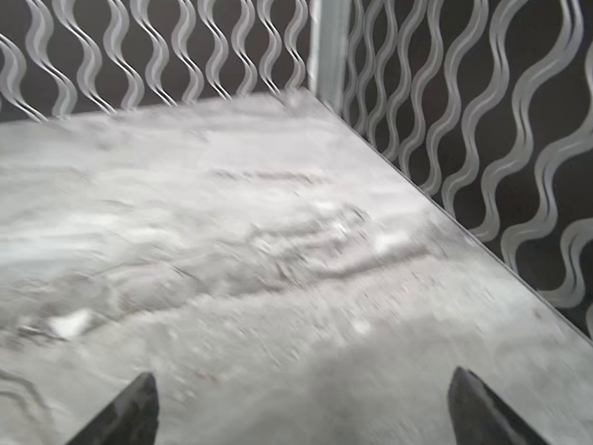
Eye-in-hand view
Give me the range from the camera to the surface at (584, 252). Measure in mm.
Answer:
About 240 millimetres.
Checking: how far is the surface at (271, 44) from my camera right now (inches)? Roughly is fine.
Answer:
About 19 inches.
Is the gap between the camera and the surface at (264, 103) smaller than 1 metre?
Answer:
Yep.
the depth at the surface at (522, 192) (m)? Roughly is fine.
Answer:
About 0.28 metres.
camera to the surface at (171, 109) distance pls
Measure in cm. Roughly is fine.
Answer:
About 44 centimetres.
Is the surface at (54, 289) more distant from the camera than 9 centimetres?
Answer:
Yep.
